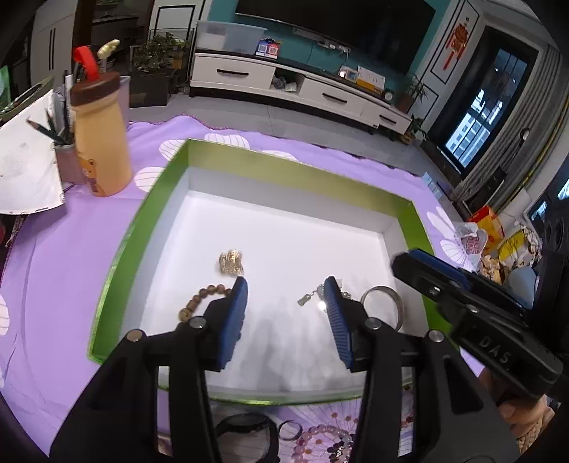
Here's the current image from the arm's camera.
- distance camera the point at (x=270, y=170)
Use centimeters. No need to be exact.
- 22cm
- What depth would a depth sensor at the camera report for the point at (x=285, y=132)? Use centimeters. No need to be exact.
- 136cm
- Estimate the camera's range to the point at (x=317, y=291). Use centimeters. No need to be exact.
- 21cm
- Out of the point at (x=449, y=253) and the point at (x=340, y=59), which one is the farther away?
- The point at (x=340, y=59)
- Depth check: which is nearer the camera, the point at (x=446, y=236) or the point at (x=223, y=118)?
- The point at (x=446, y=236)
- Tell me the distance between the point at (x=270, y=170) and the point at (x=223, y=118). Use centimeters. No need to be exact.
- 128cm
